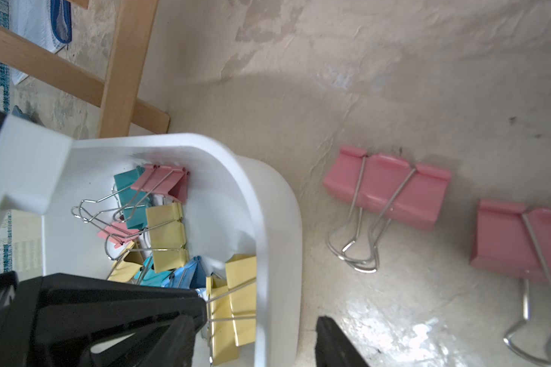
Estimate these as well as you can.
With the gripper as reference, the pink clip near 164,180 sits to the left.
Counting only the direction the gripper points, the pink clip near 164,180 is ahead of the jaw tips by 12.4 cm.
